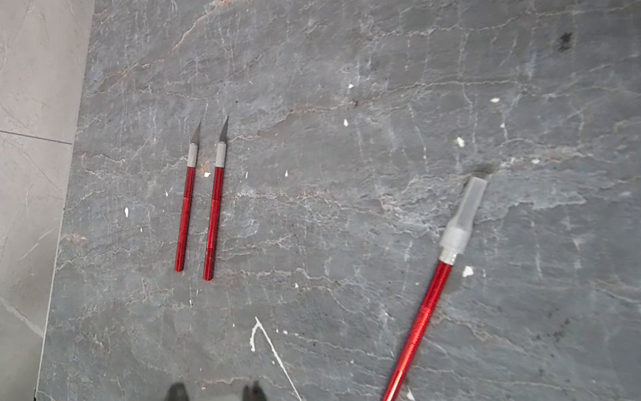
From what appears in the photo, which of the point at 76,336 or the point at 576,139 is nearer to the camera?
the point at 576,139

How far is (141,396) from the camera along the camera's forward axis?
37.8 cm

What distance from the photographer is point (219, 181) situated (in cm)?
33.7

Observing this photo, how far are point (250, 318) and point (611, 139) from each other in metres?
0.242

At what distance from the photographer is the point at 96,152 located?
1.454 feet

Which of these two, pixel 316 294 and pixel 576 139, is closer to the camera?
pixel 576 139

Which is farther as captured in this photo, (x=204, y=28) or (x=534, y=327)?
(x=204, y=28)

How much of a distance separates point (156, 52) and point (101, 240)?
21.6cm

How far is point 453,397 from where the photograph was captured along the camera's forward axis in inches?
10.01

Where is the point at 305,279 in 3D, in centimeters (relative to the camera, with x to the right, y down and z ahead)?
(-1.5, 5.3, 30.0)

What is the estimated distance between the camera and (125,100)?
420mm

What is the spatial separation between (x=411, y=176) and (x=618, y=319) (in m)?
0.110

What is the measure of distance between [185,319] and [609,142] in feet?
1.037

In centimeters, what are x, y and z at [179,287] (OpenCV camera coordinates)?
(-13.6, 7.7, 36.1)

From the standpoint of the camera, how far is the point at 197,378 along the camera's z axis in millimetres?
344

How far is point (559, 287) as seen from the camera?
0.774ft

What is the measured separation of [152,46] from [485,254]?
36.1 cm

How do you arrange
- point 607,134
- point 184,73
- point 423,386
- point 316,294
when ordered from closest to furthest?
point 607,134 < point 423,386 < point 316,294 < point 184,73

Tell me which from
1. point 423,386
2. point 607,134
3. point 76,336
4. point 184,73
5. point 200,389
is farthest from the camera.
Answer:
point 76,336

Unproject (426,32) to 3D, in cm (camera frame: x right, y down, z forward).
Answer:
(6.2, -9.9, 26.9)

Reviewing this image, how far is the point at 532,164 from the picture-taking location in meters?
0.243

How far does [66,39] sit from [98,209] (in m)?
0.274

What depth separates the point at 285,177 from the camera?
1.022ft
